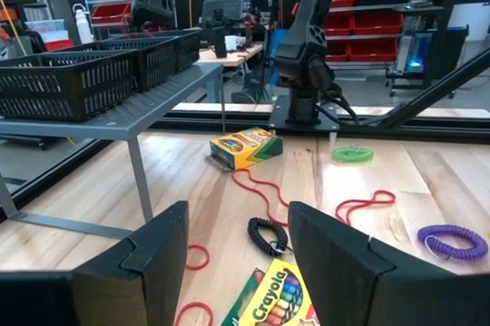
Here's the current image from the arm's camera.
<question>The gripper tips — how far from the black coil near (259, 223)?</question>
<answer>Roughly 22.8 centimeters</answer>
<question>If the end effector should aim straight at the purple coil near (470, 254), what in-plane move is needed?</question>
<answer>Right: 22.8 centimeters, down: 11.4 centimeters</answer>
<question>For the yellow-and-green crayon box near (242, 148), what's the left/right correction for the gripper?</question>
<answer>Right: 3.4 centimeters</answer>
